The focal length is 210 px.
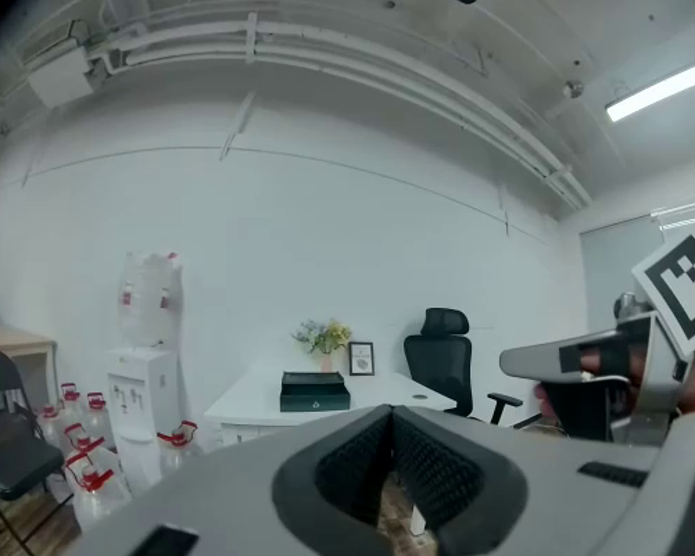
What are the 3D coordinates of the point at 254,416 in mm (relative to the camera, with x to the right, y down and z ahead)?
(-304, 416, 553)

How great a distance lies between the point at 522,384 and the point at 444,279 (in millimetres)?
1447

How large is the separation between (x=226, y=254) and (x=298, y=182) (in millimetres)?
643

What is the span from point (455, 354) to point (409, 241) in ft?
2.810

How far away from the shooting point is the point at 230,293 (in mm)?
1157

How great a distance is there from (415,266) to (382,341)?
0.577 meters

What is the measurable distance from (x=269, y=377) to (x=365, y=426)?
1.098 metres

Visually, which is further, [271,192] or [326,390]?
[271,192]

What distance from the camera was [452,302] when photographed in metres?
1.441

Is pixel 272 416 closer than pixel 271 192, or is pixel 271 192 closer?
pixel 272 416

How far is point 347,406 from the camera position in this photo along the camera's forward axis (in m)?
0.648

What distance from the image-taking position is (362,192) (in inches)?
57.17

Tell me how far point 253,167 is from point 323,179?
0.482 meters

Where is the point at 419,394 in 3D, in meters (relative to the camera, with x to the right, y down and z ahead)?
(0.307, 0.515, 0.794)

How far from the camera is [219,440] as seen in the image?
94.1 cm

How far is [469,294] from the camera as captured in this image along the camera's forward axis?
58.60 inches

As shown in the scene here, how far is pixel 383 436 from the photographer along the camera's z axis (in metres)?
0.086

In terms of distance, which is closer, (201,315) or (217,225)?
(201,315)

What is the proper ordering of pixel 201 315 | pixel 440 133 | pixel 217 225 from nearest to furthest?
1. pixel 201 315
2. pixel 217 225
3. pixel 440 133

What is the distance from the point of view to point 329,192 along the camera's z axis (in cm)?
140.0

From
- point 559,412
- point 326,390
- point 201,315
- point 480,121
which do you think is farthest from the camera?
point 480,121

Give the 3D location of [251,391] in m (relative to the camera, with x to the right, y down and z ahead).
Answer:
(-0.411, 0.454, 0.771)

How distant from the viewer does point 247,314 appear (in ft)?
3.785
